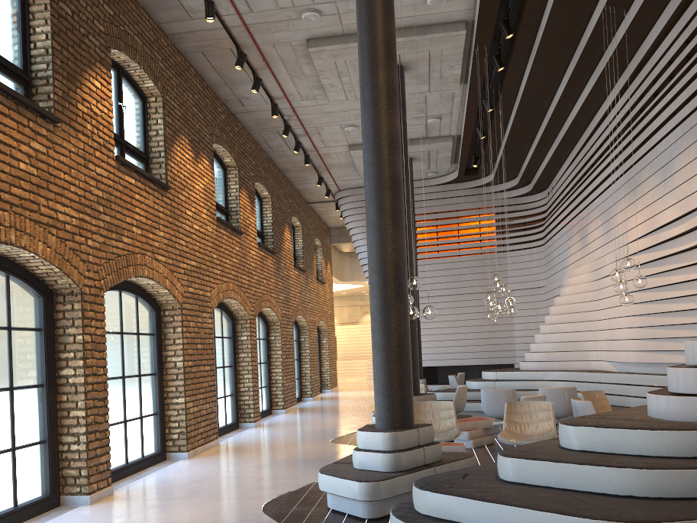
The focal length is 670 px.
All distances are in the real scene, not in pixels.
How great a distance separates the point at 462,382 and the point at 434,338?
2302 mm

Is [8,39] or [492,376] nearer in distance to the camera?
[8,39]

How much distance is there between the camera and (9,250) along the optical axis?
5.96 m

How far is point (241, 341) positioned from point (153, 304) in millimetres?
4066

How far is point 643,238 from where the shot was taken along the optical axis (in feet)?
31.8

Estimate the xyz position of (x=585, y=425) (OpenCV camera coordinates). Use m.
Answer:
(1.55, 1.08, 4.38)

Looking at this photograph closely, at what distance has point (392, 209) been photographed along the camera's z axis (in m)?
6.47

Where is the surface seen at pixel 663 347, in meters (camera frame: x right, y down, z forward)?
(4.50, 1.23, 9.70)

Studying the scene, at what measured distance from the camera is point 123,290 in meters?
8.59

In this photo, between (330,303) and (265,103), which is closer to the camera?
(265,103)

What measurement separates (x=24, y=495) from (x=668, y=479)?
5.56 metres

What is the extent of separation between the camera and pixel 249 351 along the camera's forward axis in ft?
43.8

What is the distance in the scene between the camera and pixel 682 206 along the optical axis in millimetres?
8166

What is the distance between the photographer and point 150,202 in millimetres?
8891

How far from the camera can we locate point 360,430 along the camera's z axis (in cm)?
621

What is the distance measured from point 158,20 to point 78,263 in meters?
4.34

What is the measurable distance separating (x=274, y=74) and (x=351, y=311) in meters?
29.4

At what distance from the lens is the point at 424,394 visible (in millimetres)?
10621

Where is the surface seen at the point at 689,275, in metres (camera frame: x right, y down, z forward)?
(4.31, 0.19, 8.68)

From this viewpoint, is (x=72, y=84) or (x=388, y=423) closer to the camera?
(x=388, y=423)

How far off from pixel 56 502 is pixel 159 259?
354 centimetres

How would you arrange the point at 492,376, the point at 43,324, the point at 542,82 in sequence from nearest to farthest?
the point at 43,324
the point at 542,82
the point at 492,376

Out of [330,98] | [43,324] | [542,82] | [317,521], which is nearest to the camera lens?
[317,521]
